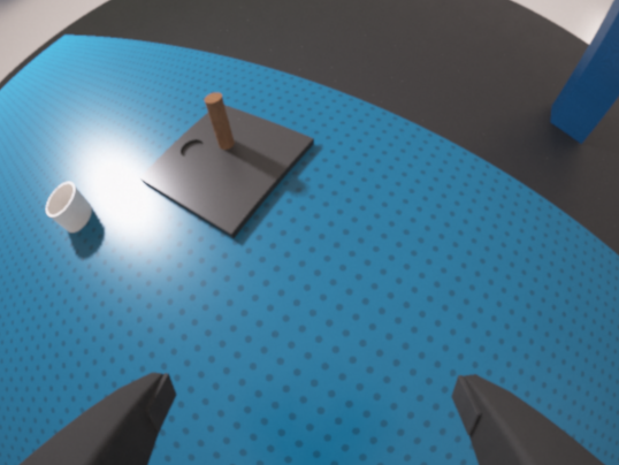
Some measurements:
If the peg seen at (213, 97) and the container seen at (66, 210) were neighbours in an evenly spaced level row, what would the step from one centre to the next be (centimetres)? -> approx. 19.7 centimetres
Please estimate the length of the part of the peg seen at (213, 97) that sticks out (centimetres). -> approx. 6.4 centimetres
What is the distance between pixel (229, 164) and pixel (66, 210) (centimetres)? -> approx. 18.6 centimetres
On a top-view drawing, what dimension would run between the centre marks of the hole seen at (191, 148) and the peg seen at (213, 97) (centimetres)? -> approx. 4.1 centimetres
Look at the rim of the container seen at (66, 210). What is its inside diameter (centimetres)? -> approx. 4.1 centimetres
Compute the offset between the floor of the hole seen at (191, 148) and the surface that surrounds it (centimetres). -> approx. 0.5 centimetres
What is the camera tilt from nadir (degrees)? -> approx. 29 deg
